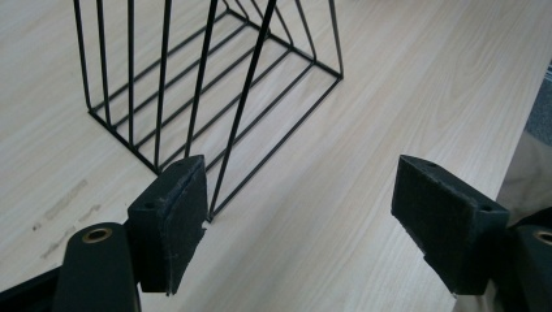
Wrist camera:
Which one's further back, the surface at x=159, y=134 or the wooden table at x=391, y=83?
The wooden table at x=391, y=83

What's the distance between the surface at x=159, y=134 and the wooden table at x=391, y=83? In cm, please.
22.9 cm

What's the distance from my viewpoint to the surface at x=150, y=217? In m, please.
0.065 m

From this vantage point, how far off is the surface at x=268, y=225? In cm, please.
22.5 cm

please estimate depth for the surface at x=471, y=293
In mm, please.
71 mm

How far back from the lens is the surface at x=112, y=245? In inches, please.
2.4 in

